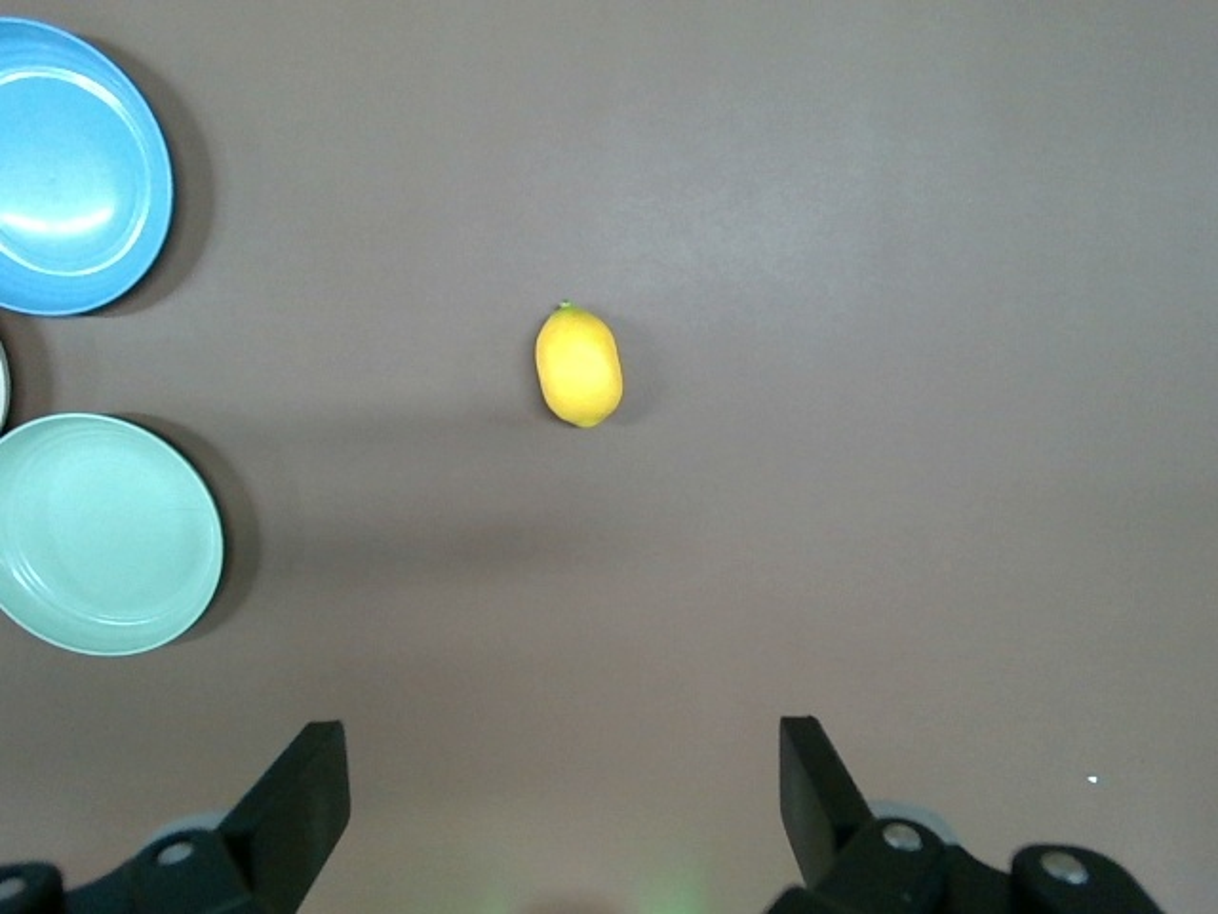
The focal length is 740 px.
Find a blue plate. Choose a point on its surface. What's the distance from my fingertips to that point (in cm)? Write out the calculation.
Where the fingertips would meet: at (564, 728), depth ≈ 16.4 cm
Blue plate: at (69, 164), depth ≈ 53.1 cm
Forward = object depth - fingertip depth = 53.1 - 16.4 = 36.7 cm
Right of the fingertips ≈ -38.5 cm
Down from the fingertips ≈ -27.5 cm
Distance = √(forward² + right² + down²) = √(36.7² + (-38.5)² + (-27.5)²) = 59.9 cm
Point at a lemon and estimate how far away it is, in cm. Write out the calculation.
Pixel: (579, 366)
Opposite edges: (566, 302), (591, 428)
Size in pixels = √((591 - 566)² + (428 - 302)²) = 128 px
Physical size ≈ 9.2 cm
Distance from the camera = focal length × physical size / size in pixels = 740 × 9.2 / 128 = 53.2 cm
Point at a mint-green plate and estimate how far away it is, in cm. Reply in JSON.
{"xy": [105, 536], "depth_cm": 58.6}
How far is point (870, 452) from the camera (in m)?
0.588
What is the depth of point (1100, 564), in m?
0.610
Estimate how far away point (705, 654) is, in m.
0.621
